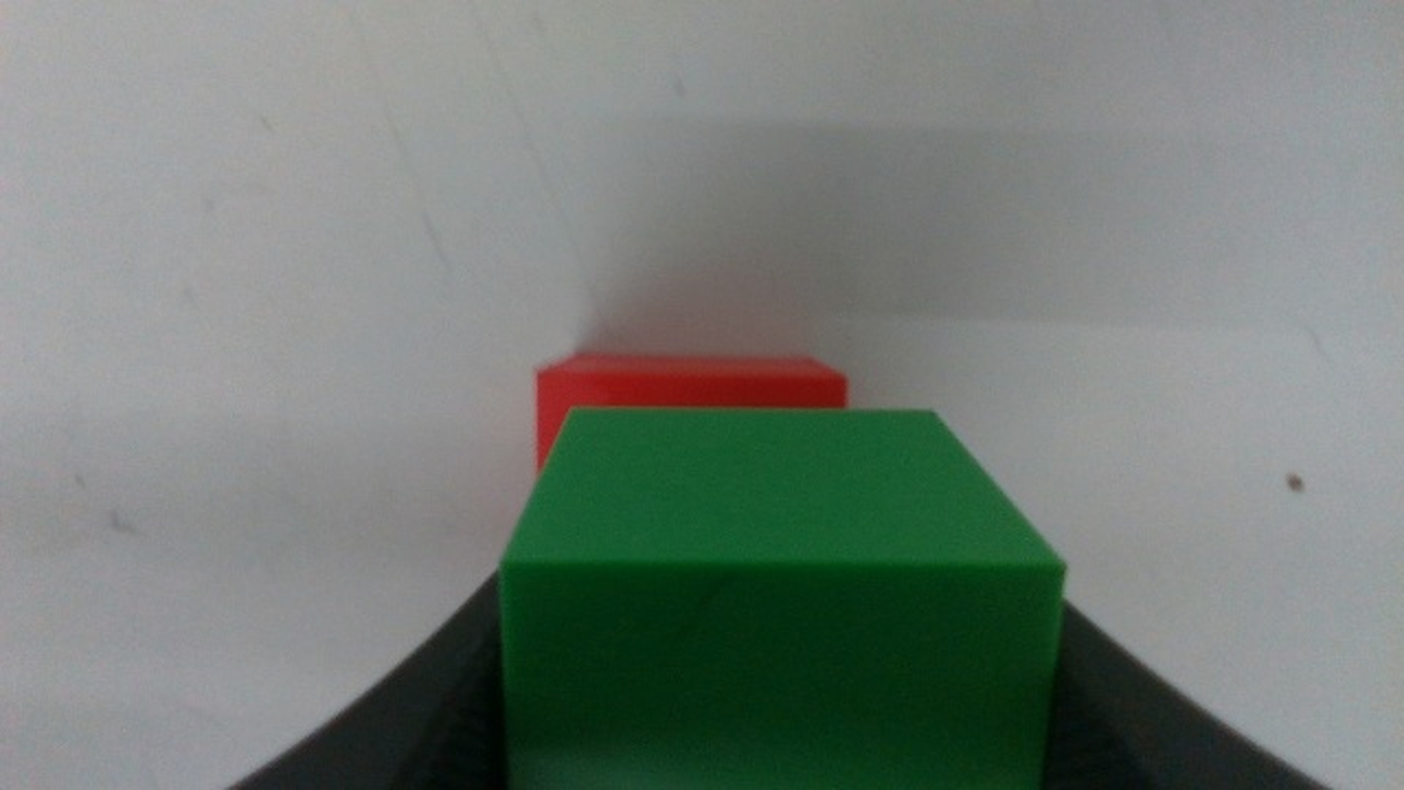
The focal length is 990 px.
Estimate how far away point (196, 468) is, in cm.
19.9
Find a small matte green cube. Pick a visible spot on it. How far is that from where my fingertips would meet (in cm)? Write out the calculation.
Where the fingertips would meet: pixel (748, 667), depth ≈ 11.9 cm
Small matte green cube: pixel (782, 578), depth ≈ 9.5 cm
Ahead = object depth - fingertip depth = 9.5 - 11.9 = -2.4 cm
Right of the fingertips ≈ 0.2 cm
Down from the fingertips ≈ -1.5 cm
Total distance = √(ahead² + right² + down²) = √((-2.4)² + 0.2² + (-1.5)²) = 2.8 cm
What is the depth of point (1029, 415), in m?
0.203
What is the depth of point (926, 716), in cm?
9.8
